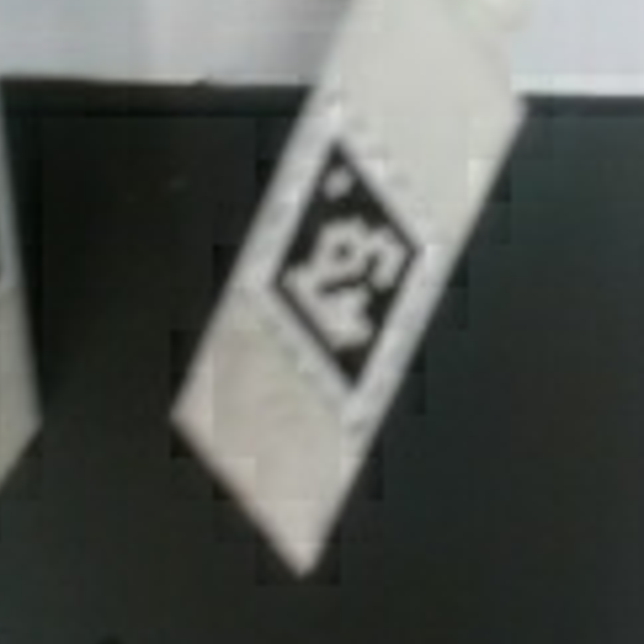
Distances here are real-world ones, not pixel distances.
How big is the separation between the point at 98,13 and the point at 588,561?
0.125m

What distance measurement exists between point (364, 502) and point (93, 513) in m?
0.061

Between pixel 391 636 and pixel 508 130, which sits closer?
pixel 508 130

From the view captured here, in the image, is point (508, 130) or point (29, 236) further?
point (29, 236)

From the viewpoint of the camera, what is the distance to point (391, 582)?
193mm

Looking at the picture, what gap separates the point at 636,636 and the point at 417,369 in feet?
0.204

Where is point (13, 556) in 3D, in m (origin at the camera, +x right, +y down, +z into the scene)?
(-0.069, 0.030, 0.203)

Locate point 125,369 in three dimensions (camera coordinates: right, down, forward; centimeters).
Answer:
(-4.3, 0.6, 19.2)

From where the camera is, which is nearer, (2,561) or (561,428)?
(561,428)

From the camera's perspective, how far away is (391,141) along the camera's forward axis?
0.147 metres

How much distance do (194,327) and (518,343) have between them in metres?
0.071

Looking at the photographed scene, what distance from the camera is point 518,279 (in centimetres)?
17.8

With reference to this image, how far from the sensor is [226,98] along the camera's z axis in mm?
179

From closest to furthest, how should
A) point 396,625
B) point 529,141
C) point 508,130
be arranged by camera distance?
1. point 508,130
2. point 529,141
3. point 396,625

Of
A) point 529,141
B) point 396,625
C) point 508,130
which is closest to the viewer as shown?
point 508,130

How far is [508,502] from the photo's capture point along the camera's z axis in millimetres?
186

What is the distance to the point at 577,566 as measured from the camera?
0.187m

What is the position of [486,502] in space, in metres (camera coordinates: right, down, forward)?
(0.037, 0.023, 0.187)

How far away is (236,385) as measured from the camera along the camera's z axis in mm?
158

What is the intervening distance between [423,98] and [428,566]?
0.071 meters

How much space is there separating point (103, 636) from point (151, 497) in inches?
0.91

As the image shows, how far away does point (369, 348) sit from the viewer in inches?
6.05

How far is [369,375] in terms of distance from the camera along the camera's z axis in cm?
15.5
